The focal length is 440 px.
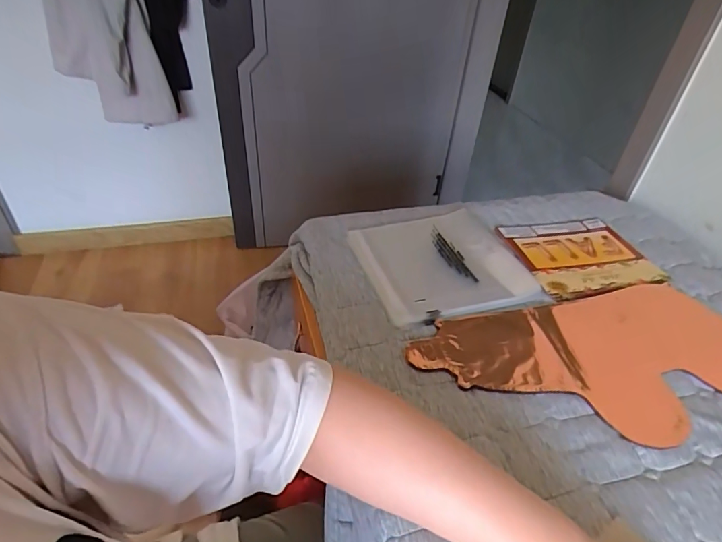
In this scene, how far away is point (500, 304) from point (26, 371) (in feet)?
1.59

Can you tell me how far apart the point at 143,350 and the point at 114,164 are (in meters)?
1.37

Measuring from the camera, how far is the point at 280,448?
321mm

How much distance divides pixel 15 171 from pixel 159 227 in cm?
44.4

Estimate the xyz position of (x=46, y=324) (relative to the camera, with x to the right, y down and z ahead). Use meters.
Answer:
(-0.168, 0.029, 0.236)

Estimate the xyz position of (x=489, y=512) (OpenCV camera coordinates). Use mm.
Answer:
(92, 172, 315)

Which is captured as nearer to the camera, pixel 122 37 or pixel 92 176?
pixel 122 37

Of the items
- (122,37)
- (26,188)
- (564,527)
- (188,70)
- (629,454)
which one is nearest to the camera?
(564,527)

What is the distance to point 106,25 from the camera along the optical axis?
1.08 m

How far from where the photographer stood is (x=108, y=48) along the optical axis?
111.1 centimetres

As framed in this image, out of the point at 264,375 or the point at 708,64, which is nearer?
the point at 264,375

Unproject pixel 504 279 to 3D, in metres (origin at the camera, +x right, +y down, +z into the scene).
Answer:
(0.194, 0.011, 0.596)

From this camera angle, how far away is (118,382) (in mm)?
251

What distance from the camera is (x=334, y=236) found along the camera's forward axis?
66.1cm

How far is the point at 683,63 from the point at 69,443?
3.525ft

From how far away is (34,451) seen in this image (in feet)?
0.73

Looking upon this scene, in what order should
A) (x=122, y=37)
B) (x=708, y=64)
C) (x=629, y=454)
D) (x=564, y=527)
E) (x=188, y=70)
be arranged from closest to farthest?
1. (x=564, y=527)
2. (x=629, y=454)
3. (x=708, y=64)
4. (x=122, y=37)
5. (x=188, y=70)

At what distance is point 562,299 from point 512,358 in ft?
0.47

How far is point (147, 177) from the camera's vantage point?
150.0cm

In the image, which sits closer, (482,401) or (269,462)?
(269,462)

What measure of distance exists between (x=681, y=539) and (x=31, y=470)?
47.0cm

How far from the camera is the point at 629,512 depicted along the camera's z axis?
1.248ft

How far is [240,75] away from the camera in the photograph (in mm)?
1235
